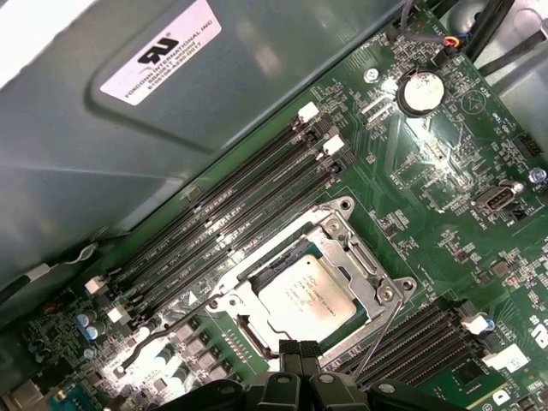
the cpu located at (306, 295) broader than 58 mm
no
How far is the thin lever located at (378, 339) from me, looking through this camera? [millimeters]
173 mm
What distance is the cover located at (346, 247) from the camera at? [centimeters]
18.2 cm
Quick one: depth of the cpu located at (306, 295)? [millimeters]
183 mm
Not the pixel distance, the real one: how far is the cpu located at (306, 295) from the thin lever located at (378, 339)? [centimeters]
4.2 cm
